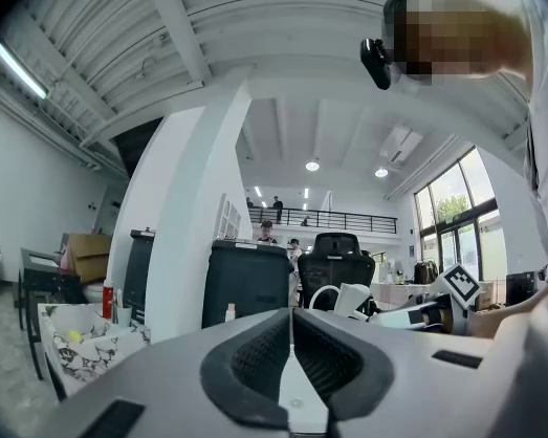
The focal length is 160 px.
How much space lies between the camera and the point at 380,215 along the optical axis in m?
5.87

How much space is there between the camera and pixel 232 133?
41.96 inches

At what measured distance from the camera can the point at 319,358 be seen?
0.225ft

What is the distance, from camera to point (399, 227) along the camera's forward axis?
17.949 feet

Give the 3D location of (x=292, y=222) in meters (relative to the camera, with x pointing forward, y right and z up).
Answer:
(6.590, 0.788, -0.149)

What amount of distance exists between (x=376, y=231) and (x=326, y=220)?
217.9 cm

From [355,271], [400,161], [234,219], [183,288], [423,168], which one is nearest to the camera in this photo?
[183,288]

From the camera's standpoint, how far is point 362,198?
6.25 meters

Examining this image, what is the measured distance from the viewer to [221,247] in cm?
96.6

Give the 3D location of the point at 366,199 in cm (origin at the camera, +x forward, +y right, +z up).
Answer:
(620.4, 396.7, 89.9)

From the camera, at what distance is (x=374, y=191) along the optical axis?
5.95 meters

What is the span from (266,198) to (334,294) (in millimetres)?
6194

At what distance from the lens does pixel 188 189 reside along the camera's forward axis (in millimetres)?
780

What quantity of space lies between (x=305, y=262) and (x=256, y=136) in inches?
232.57

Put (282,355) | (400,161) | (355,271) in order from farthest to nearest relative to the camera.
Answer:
(400,161), (355,271), (282,355)

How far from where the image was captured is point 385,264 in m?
5.32

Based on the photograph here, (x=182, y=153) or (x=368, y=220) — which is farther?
(x=368, y=220)

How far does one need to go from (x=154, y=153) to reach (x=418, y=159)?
6.91 metres

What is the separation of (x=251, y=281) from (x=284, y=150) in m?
6.12

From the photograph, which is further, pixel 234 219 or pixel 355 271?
pixel 234 219

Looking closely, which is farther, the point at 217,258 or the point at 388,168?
the point at 388,168

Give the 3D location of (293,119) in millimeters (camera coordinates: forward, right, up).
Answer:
(4856, 618, 3325)

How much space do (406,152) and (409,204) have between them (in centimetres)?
216.5
